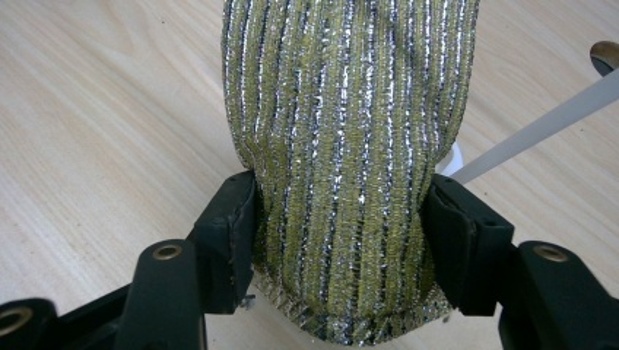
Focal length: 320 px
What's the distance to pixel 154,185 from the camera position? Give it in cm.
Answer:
17.6 centimeters
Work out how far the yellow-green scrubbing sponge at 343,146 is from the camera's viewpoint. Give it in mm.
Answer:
76 millimeters
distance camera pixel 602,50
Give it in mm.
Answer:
271 millimeters
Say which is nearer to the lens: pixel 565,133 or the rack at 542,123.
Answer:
the rack at 542,123
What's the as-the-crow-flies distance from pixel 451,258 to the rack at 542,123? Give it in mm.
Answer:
67 millimeters
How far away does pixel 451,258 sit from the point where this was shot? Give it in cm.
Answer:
7.5 centimeters
